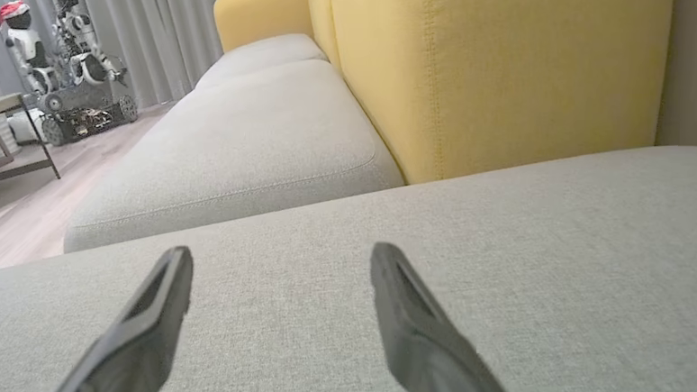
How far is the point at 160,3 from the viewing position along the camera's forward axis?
11.216ft

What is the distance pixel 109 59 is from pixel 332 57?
7.774ft

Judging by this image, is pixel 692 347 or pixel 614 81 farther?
pixel 614 81

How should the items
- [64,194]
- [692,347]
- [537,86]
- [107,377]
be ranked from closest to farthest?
1. [107,377]
2. [692,347]
3. [537,86]
4. [64,194]

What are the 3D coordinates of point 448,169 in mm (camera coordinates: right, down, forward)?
(132, -34, 628)

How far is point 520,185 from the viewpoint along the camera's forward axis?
439mm

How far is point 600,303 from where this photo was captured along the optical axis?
0.900 feet

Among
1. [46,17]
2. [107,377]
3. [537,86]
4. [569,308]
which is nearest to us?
[107,377]

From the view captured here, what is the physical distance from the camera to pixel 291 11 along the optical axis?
2.722 m

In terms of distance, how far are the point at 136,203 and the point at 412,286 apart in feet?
2.176

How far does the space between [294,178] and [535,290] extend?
0.426 m

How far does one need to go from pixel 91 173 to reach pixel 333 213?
85.24 inches

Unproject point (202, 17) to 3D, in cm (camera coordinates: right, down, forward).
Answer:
(-117.4, -143.7, 350.6)

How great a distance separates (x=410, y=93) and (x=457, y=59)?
3.28 inches

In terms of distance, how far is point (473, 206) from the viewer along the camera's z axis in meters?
0.406

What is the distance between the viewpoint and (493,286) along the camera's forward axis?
0.980 ft

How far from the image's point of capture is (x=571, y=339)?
25.2 centimetres

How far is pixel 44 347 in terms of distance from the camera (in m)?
0.297

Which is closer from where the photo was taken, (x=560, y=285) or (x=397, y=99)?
(x=560, y=285)

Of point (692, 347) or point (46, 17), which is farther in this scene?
point (46, 17)

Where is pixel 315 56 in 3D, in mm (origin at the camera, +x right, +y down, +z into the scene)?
(-133, -544, 1769)

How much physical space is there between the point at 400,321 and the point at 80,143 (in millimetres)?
3350

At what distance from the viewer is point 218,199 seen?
0.648 m
